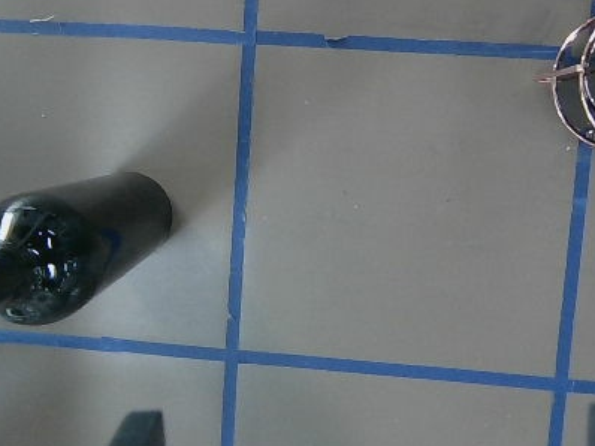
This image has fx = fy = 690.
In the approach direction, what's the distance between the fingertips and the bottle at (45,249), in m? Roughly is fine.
0.19m.
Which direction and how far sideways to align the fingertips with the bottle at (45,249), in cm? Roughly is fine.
15cm to the left.
